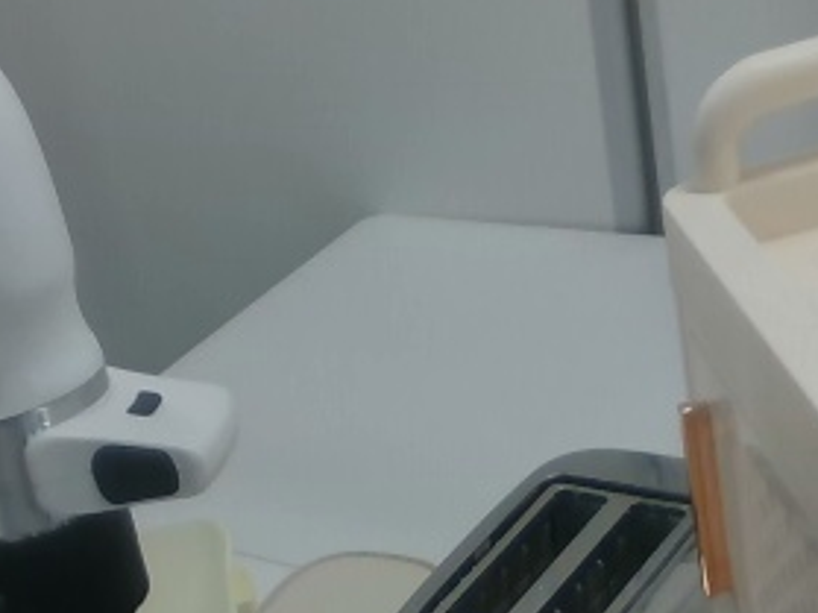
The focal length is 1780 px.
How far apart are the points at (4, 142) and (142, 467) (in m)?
0.127
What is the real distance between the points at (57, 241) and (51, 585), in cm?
13.2
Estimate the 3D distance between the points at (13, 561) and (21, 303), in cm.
10.3
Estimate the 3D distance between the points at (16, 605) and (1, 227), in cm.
15.1
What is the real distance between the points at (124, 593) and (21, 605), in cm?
4.2
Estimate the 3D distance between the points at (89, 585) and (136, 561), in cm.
2.9
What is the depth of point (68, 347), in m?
0.667
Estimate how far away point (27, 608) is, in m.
0.695
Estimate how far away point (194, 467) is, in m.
0.662
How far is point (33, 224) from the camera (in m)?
0.643
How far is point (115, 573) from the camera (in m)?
0.705
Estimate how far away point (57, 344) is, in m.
0.663
